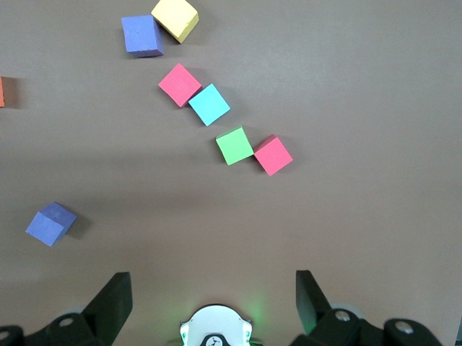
planar fingertip move to the pink block at pixel (273, 156): 0.099 metres to the right / 0.047 metres up
the green cube at pixel (233, 143) axial distance ahead of gripper: 0.416 metres
alignment offset from the gripper's centerline to the green cube at pixel (233, 143): 0.016 metres to the right / 0.074 metres up
the pink block at pixel (273, 156) depth along approach from the fingertips: 0.423 metres
